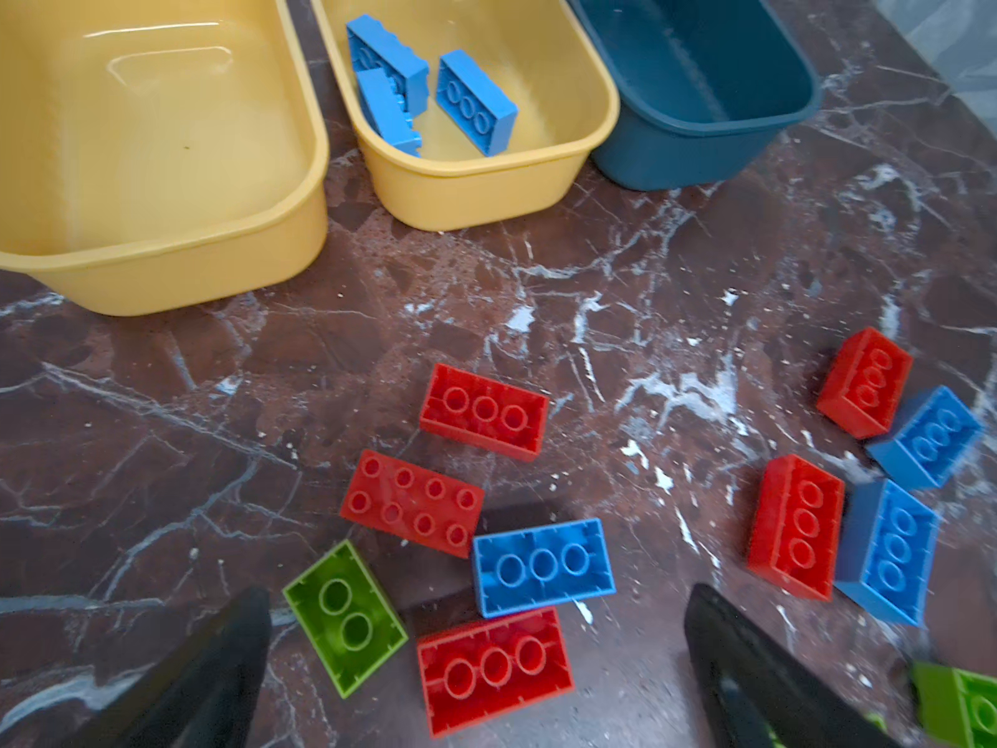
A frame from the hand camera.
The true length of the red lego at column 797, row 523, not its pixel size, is 0.07 meters.
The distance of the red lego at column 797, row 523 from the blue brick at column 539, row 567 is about 0.14 meters.
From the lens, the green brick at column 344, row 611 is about 0.18 meters away.
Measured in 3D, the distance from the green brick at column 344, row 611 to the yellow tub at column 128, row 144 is 0.30 meters.
